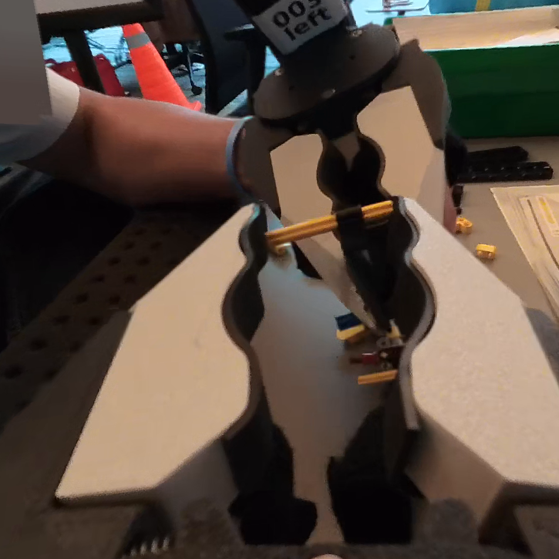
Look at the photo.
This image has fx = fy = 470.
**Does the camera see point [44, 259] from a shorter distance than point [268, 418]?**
no

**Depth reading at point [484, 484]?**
6.2 centimeters

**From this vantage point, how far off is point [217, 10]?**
135.9 centimeters

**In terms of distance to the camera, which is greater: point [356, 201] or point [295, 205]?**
point [356, 201]

